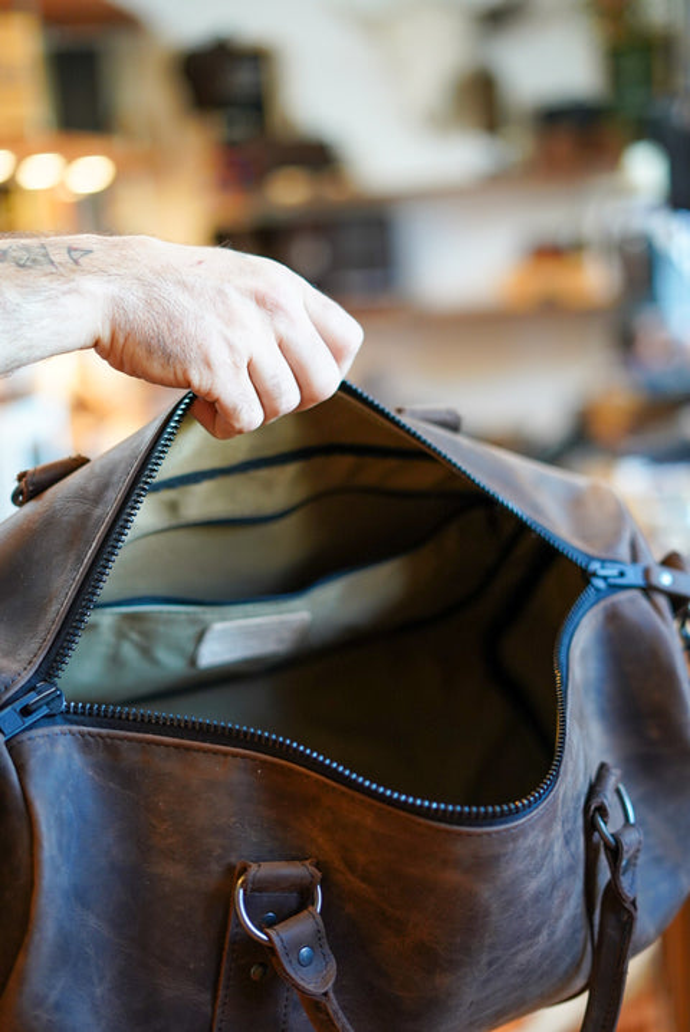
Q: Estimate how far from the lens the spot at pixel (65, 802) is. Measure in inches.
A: Estimated at 26.7 inches.
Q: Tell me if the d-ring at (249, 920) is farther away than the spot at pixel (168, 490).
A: No.
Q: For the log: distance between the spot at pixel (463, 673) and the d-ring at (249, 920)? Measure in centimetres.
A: 29.5 centimetres or so.
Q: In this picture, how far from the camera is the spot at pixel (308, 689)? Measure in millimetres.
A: That's 937 millimetres.
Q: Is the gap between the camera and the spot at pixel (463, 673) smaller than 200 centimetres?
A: Yes.
